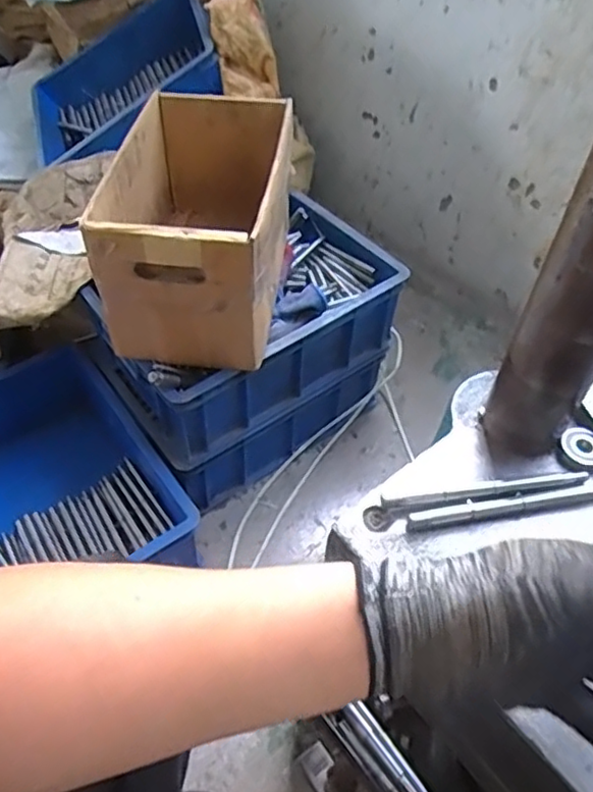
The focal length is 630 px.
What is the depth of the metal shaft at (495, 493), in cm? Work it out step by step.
Opposite edges: (380, 507), (589, 475)
True size ~ 16.2 cm
Size in pixels = sqrt((589 - 380)**2 + (507 - 475)**2) = 211 px
Distance = focal length * true size / size in pixels = 630 * 16.2 / 211 = 48.4 cm
